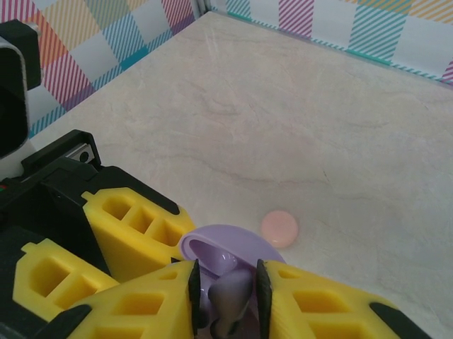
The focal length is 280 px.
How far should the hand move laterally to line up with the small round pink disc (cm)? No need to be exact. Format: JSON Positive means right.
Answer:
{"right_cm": 7}
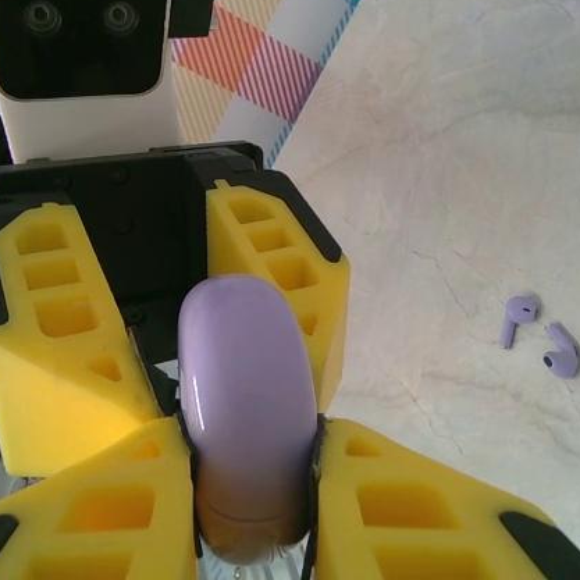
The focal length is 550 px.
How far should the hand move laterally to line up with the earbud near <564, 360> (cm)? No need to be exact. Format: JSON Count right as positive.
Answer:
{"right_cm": 16}
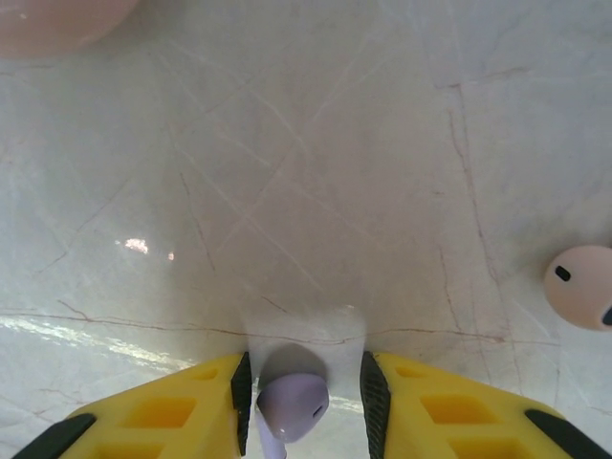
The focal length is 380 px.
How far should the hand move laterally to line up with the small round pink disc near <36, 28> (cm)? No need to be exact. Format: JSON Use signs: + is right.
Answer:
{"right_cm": -5}
